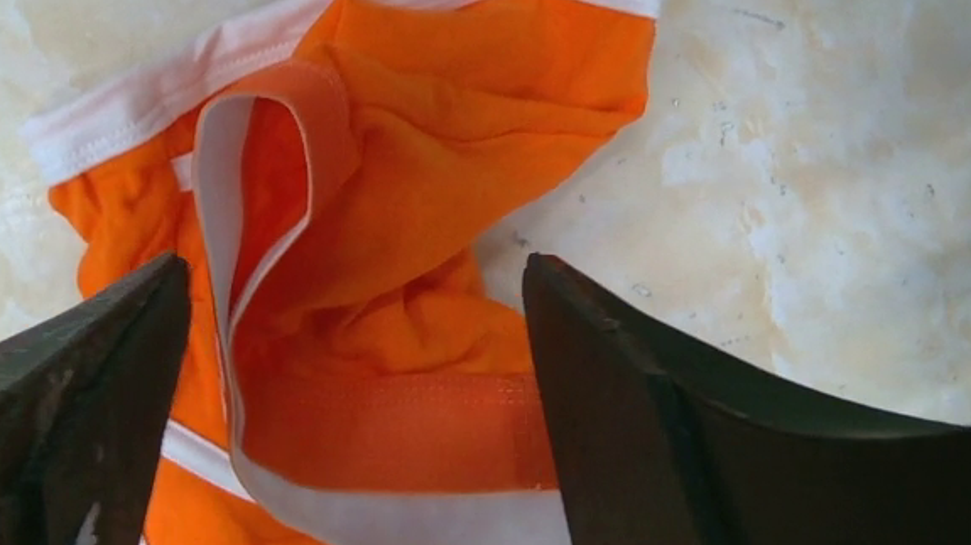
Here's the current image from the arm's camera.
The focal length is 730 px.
<question>Forward distance along the gripper's axis, fingertips to the underwear?
A) 1.8 cm B) 1.2 cm C) 4.2 cm D) 2.8 cm</question>
<answer>C)</answer>
<question>How far left or right should I steer the arm to line up with the underwear?</question>
<answer>right 0.5 cm</answer>
